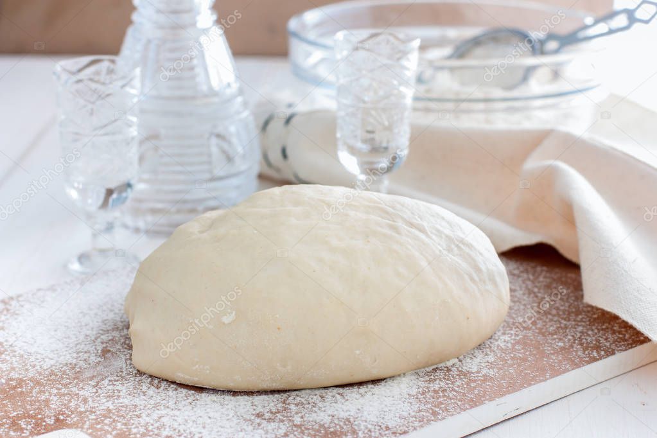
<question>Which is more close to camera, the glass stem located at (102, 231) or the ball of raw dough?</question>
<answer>The ball of raw dough</answer>
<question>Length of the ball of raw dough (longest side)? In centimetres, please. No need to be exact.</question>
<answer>About 19 cm</answer>
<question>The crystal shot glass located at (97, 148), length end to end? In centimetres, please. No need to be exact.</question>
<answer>About 12 cm</answer>
